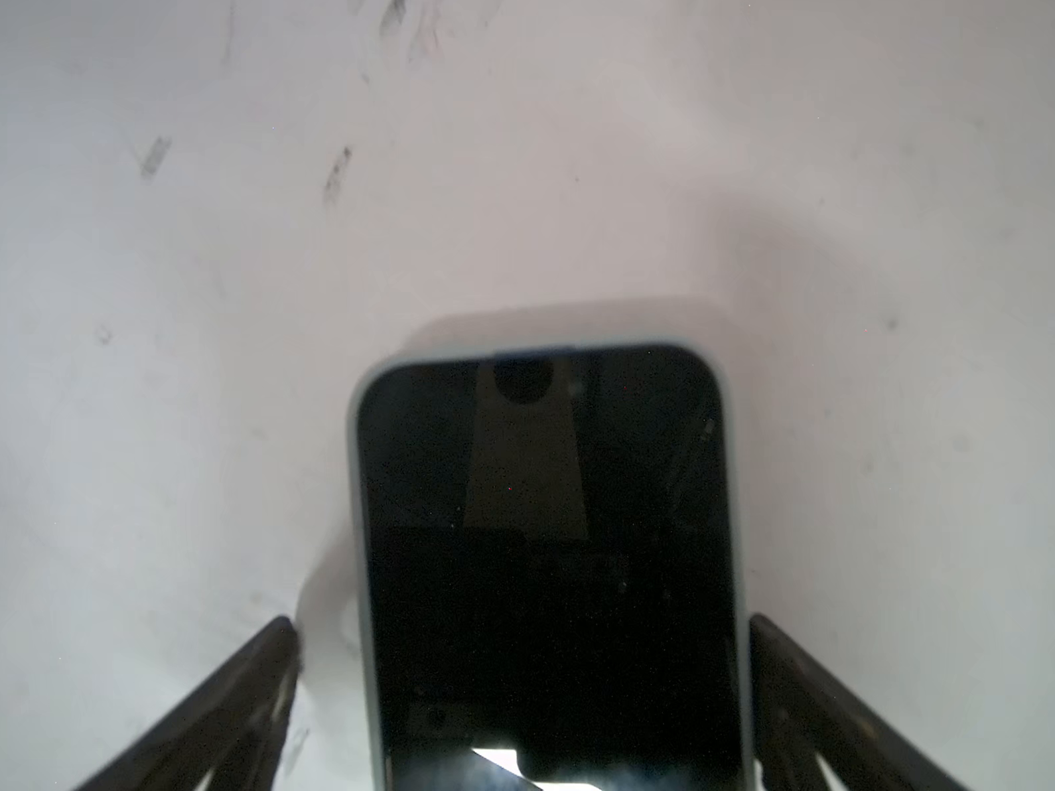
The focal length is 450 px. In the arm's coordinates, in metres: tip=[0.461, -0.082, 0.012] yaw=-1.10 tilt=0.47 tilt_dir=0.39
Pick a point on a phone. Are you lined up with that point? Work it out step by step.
Phone: at (548, 548)
Where the gripper would land: (514, 637)
Offset right in the image: about 0.006 m
Offset up in the image: about 0.021 m
Image right, in the arm's axes = (cos(yaw), sin(yaw)) = (cos(-1.10), sin(-1.10)) = (0.454, -0.891)
Image up, in the arm's axes = (-sin(yaw), cos(yaw)) = (0.891, 0.454)
Move = offset right * image right + offset up * image up = 0.006 * (0.454, -0.891) + 0.021 * (0.891, 0.454) = (0.021, 0.004) m
Target = tip + move = (0.461, -0.082) + (0.021, 0.004) = (0.482, -0.078) m
Length of the move = sqrt(0.021^2 + 0.004^2) = 0.021 m
Lined up (within 0.02 m)? 0.021 >= 0.02, so no
